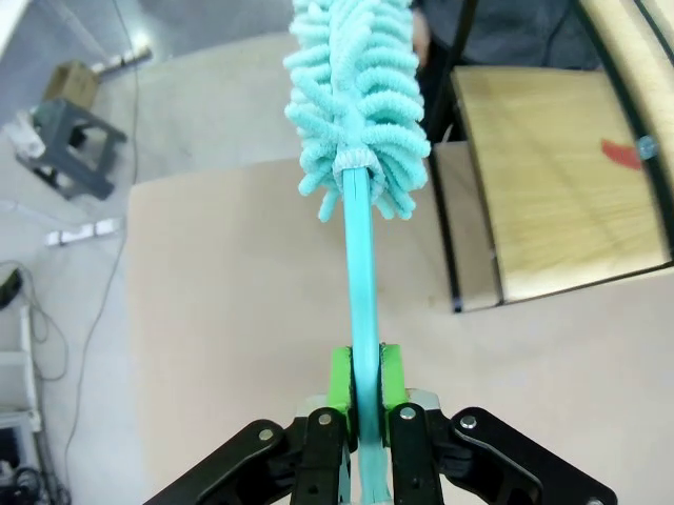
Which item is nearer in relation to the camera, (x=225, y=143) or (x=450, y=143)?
(x=450, y=143)

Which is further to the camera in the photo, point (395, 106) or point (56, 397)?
point (56, 397)

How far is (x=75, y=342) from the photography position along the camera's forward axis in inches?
52.98

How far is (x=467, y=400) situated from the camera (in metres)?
0.389

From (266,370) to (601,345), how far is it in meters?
0.405

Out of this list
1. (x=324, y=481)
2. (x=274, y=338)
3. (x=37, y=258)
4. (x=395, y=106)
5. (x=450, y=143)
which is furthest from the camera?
(x=37, y=258)

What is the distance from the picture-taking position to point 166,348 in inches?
16.68

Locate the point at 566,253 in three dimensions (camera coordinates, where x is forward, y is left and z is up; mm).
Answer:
(252, -169, 4)

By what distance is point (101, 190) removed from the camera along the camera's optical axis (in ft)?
4.675

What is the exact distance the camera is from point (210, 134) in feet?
4.955

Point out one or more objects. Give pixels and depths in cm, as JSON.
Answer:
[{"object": "shelf", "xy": [558, 180], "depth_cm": 26.3}]

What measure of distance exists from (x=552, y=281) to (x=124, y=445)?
63.79 inches

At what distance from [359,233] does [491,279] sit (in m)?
0.325

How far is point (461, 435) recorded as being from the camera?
0.092 m

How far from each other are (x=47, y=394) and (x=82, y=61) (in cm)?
179.2

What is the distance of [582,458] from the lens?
361 millimetres

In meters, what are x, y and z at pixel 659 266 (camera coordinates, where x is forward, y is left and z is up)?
(0.242, -0.270, -0.007)

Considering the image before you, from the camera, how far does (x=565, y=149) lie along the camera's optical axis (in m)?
0.268
